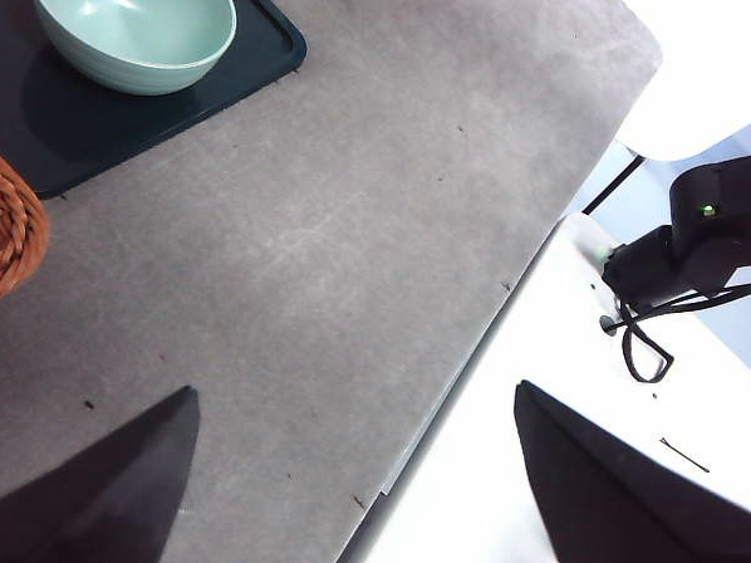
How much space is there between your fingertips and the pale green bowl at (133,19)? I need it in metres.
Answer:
approx. 0.38 m
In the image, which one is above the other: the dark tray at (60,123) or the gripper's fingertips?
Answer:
the dark tray at (60,123)
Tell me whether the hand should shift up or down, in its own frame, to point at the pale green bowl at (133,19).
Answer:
up
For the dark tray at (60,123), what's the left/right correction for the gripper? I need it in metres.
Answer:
0.18 m to the left
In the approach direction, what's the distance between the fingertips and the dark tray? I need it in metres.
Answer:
approx. 0.25 m
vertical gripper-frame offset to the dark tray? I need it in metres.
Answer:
0.03 m up
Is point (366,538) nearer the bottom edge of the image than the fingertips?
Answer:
yes
